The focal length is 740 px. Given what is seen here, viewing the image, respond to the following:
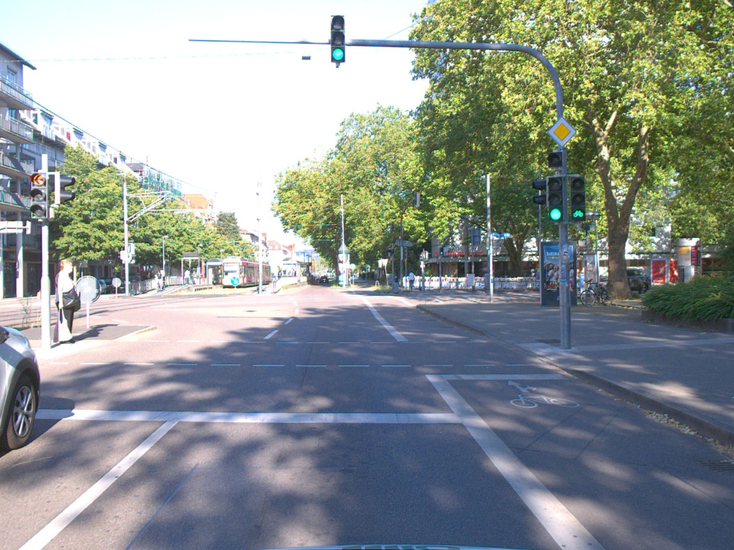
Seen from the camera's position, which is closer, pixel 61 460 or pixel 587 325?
pixel 61 460

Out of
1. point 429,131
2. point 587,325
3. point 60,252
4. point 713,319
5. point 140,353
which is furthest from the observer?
point 60,252

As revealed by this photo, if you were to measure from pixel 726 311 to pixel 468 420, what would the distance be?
10.8 m

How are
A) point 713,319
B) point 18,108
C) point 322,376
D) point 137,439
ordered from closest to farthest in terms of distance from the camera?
1. point 137,439
2. point 322,376
3. point 713,319
4. point 18,108

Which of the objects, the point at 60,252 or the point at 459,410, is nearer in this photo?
the point at 459,410

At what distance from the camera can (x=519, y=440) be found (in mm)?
7073

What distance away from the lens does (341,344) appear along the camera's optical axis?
51.9 feet

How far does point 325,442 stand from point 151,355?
7.50 meters

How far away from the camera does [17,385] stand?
6094 mm

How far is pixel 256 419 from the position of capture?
7900 mm

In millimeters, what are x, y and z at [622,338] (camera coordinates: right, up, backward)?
(5371, -1280, -15605)

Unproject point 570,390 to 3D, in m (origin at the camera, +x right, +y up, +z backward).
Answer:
(2.71, -1.47, -9.88)

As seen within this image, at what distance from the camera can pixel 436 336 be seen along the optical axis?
18118mm

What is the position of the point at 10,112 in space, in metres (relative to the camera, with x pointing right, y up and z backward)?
(-29.86, 13.02, -61.80)

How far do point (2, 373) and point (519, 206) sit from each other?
6078cm

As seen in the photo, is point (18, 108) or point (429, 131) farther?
point (18, 108)

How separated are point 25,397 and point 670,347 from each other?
439 inches

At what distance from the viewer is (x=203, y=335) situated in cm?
1797

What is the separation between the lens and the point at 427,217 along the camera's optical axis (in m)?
69.8

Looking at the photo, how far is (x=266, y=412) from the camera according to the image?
27.0ft

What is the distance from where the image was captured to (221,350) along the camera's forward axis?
1444 centimetres

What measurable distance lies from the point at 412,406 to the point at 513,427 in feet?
4.87

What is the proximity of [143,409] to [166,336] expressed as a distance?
964 cm
